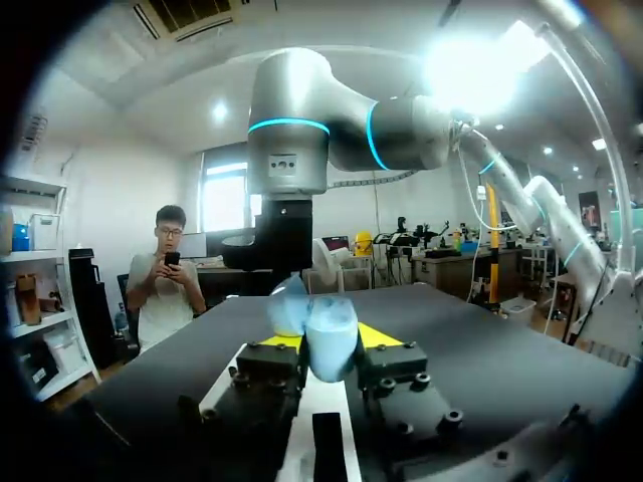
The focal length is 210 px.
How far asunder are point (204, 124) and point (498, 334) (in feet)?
10.44

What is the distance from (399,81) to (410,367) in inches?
103.99

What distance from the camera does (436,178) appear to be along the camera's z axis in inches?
109.04

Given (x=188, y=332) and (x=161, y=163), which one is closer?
(x=188, y=332)

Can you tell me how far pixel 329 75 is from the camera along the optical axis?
0.620ft

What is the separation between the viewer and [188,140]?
89.24 inches

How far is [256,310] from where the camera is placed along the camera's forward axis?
0.52 metres

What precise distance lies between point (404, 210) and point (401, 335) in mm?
2683

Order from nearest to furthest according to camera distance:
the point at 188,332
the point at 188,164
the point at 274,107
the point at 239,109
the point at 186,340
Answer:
1. the point at 274,107
2. the point at 186,340
3. the point at 188,332
4. the point at 239,109
5. the point at 188,164

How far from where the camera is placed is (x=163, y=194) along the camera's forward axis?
2171mm

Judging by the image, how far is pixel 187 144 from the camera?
2.34m

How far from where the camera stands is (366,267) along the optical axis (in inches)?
93.39

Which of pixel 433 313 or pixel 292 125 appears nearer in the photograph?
pixel 292 125

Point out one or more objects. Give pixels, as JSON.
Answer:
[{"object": "blue earbud case", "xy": [319, 325]}]

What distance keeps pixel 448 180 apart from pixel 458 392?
3307mm

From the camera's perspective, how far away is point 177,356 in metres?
0.24

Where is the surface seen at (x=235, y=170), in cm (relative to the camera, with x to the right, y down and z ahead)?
(-141.9, -112.4, 278.6)

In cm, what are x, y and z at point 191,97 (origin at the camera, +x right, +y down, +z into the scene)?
(-159.4, -169.0, 156.9)
